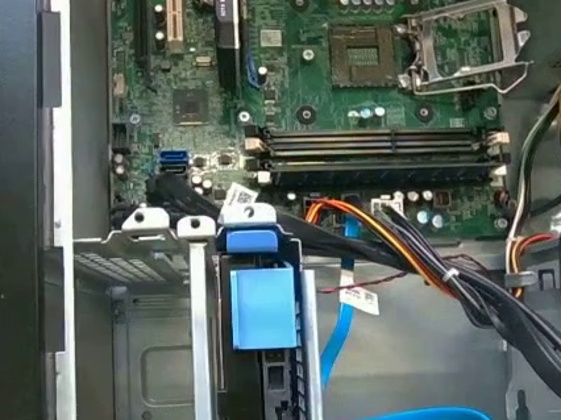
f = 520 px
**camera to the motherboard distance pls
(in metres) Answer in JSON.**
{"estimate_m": 0.325}

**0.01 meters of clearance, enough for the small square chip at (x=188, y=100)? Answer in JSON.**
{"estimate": false}

